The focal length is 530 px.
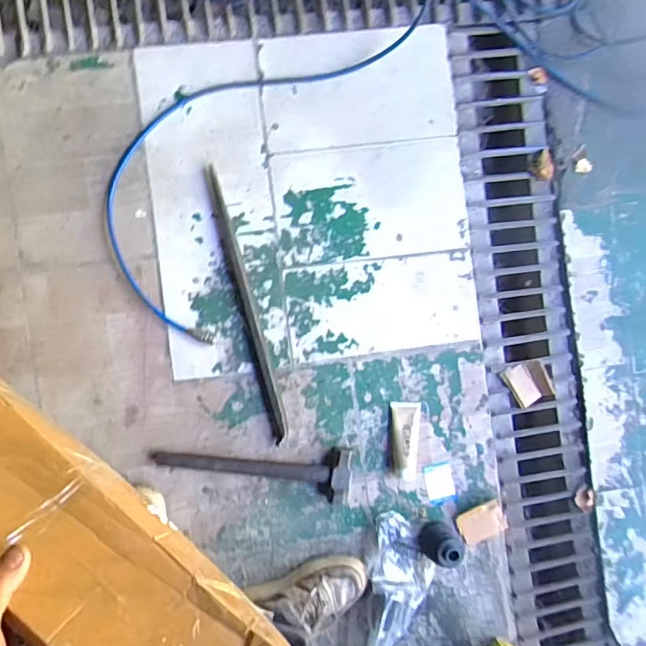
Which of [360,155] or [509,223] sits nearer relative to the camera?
[360,155]

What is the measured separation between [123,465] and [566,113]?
1.238m

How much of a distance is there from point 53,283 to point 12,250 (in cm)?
9.5

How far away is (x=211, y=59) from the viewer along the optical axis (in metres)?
1.074

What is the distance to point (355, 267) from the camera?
109.7cm

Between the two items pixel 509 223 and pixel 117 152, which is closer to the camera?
pixel 117 152

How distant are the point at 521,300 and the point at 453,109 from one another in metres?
0.466

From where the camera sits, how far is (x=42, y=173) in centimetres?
102.1

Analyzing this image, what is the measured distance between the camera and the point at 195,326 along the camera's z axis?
3.465 feet

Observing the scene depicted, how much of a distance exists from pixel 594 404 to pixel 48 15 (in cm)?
142.4

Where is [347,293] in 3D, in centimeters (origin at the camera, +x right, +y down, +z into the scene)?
(5.1, -6.2, 109.4)

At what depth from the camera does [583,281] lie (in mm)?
1261

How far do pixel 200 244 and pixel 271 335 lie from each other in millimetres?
231

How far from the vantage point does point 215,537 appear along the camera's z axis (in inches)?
41.68

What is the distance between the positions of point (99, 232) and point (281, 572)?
77.0 centimetres

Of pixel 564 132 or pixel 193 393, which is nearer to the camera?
pixel 193 393

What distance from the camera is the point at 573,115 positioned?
122.1 cm

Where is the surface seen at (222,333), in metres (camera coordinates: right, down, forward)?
(-0.202, 0.021, 1.065)

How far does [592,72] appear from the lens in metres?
1.273

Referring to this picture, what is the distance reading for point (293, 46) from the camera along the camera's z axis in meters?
1.096

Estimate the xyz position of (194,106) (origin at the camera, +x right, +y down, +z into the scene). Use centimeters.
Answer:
(-25.8, -43.7, 106.5)
